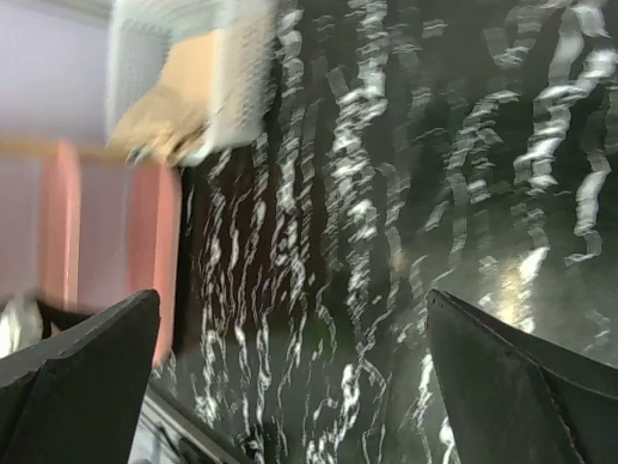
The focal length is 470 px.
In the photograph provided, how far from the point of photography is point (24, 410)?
0.074 metres

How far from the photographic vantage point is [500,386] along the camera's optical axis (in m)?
0.096

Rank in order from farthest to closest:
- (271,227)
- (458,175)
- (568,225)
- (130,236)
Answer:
1. (130,236)
2. (271,227)
3. (458,175)
4. (568,225)

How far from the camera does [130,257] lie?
912 mm

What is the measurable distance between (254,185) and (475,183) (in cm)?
33.5

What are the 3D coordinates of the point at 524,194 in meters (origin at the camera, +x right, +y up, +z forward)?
(0.184, 0.032, 0.405)

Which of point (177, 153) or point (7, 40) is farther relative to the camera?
point (7, 40)

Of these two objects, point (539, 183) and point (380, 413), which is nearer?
point (539, 183)

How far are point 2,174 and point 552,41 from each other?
31.23 inches

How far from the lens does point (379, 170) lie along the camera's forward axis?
51.5 centimetres

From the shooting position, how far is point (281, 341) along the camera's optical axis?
63.1 centimetres

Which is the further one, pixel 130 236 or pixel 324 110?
pixel 130 236

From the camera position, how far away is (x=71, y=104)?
824mm

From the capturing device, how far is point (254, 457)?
0.675m

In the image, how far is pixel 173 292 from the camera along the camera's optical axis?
0.811 meters

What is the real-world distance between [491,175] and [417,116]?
10.2cm

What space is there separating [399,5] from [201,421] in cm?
68.7

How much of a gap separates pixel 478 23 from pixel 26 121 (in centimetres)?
72.8

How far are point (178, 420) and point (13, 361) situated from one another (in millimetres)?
836

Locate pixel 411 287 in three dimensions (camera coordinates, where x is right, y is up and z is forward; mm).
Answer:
(106, -57, 485)

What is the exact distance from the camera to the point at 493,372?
9.9cm

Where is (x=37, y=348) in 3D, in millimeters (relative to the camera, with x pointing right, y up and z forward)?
(-56, -24, 94)

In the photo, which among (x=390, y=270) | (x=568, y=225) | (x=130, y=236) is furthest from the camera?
(x=130, y=236)
